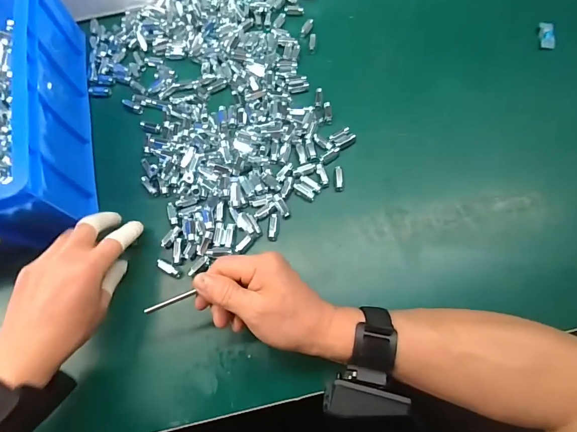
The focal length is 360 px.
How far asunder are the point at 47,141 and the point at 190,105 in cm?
16.7

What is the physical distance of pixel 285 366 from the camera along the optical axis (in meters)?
0.358

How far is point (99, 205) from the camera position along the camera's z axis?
428 millimetres

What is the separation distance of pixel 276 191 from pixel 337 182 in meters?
0.072

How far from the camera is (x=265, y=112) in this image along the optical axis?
46.1 cm

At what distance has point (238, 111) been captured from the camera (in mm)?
464

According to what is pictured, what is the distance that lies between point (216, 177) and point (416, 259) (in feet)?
0.793

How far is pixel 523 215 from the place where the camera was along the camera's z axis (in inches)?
15.99

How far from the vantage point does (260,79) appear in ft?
1.555

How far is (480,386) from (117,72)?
0.555 metres

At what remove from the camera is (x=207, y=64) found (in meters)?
0.489

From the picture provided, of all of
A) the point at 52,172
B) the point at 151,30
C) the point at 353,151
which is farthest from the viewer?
the point at 151,30

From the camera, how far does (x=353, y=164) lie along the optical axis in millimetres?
440

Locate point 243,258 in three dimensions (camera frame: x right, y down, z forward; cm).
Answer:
(-4.0, 3.8, 32.3)

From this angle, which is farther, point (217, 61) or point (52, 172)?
point (217, 61)

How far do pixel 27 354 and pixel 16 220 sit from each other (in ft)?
0.502

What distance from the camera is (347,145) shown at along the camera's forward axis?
44.1 centimetres

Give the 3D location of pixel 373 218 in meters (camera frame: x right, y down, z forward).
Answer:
(0.097, 0.003, 0.415)

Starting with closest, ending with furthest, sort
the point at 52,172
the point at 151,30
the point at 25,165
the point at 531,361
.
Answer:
the point at 531,361
the point at 25,165
the point at 52,172
the point at 151,30

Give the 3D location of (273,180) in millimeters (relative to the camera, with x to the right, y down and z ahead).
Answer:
(-18, -42, 425)

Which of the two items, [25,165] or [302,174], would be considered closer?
[25,165]

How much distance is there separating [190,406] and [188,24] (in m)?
0.483

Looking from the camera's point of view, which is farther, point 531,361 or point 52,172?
point 52,172
